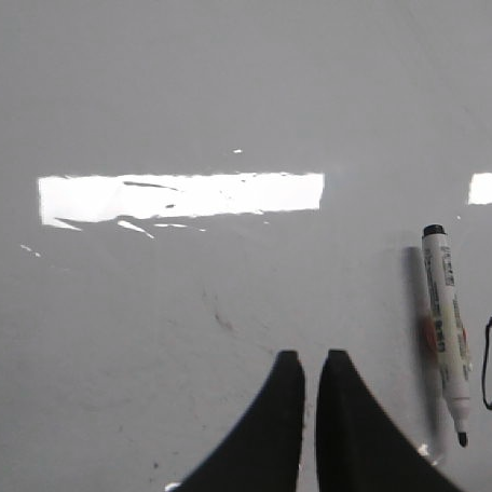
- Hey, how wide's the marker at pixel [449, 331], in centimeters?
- Probably around 1.6 cm.
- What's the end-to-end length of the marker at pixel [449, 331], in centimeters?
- around 12.8 cm
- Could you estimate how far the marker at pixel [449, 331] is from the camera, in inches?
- Somewhere near 12.0 in.
